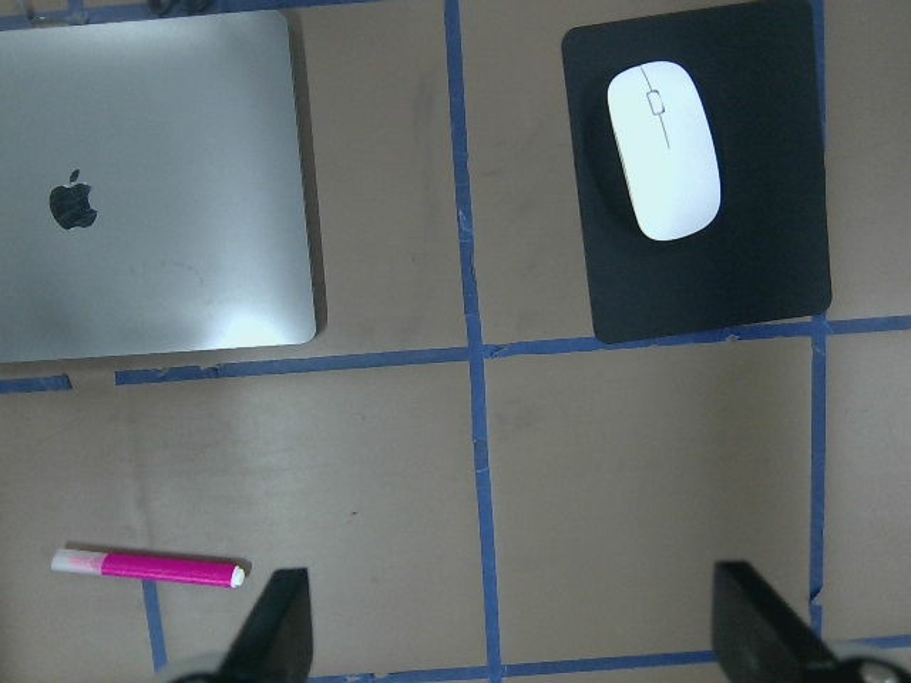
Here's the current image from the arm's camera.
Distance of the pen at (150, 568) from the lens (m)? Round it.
~0.47 m.
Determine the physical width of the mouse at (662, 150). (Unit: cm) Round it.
~6 cm.
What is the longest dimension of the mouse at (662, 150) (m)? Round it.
~0.11 m.
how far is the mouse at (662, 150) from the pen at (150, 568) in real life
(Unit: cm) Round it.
~45 cm.
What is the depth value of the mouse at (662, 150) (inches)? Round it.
~16 in.
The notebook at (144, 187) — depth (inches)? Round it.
~17 in.
